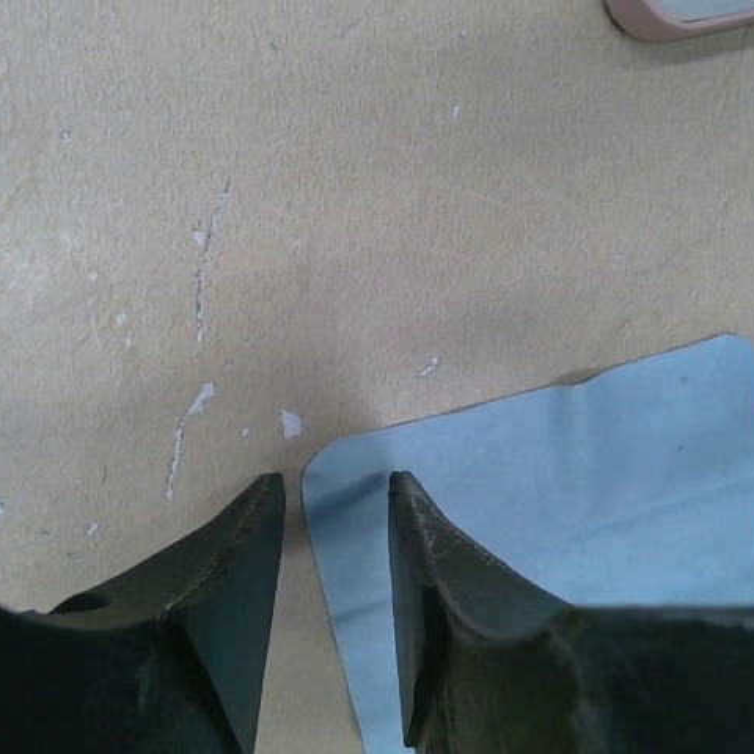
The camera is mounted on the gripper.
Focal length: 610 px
fingertips to the pink case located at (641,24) along approach axis ... 6.7 cm
end effector lateral offset to the pink case ... Right by 6.9 cm
side shift to align with the light blue cloth located at (614,487) ... Right by 7.9 cm
axial distance tip to the light blue cloth located at (614,487) ... 1.3 cm
